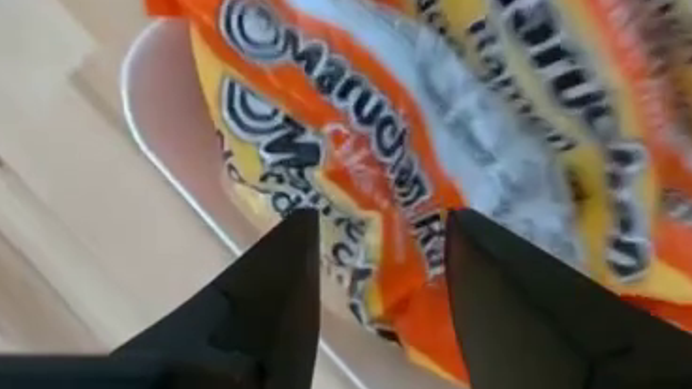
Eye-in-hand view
(1) Is the packet near (367, 136) at a distance of less than 41 millimeters from the tips of the gripper fingers? Write 1 for yes and 0 for no.
Solution: 1
